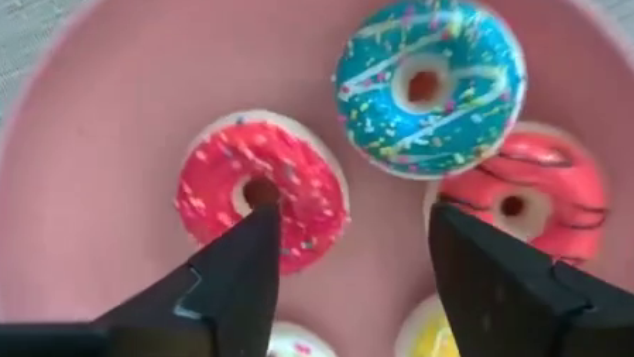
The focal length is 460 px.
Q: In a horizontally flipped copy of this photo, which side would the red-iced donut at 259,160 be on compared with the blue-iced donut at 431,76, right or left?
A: right
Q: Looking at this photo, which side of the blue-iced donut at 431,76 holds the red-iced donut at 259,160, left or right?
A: left
